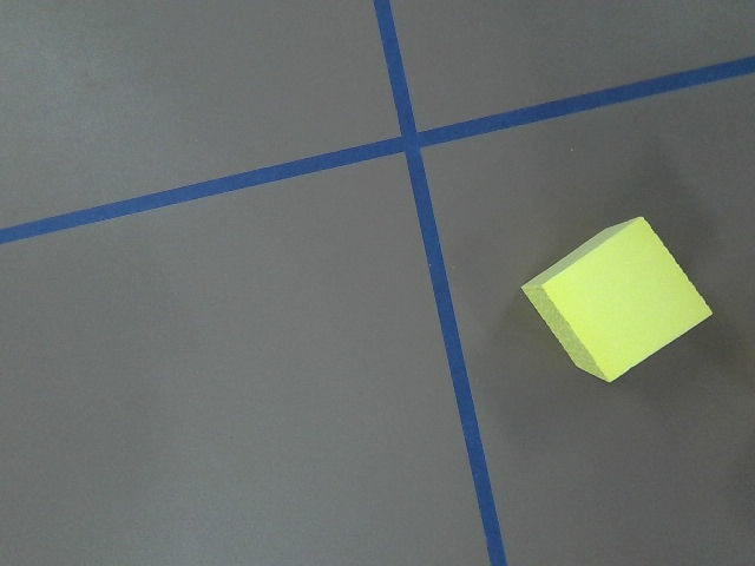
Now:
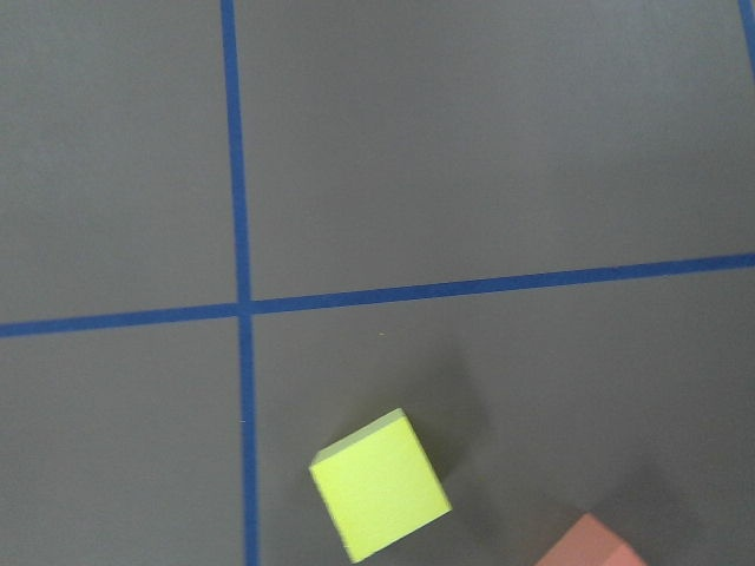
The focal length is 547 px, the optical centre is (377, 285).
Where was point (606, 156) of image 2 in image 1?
out of view
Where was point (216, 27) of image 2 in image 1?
out of view
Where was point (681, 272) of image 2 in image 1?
out of view
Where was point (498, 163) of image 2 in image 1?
out of view
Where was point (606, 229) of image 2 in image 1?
out of view
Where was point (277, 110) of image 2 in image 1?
out of view
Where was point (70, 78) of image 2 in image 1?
out of view
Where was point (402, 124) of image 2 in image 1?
out of view
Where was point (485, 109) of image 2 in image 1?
out of view
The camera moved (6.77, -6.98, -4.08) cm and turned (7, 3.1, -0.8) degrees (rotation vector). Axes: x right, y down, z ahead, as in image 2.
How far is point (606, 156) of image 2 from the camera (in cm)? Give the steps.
Match in image 1: out of view, so can't triangulate
Depth ~ 40.3 cm
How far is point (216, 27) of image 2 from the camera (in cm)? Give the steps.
Match in image 1: out of view, so can't triangulate
Depth ~ 42.6 cm
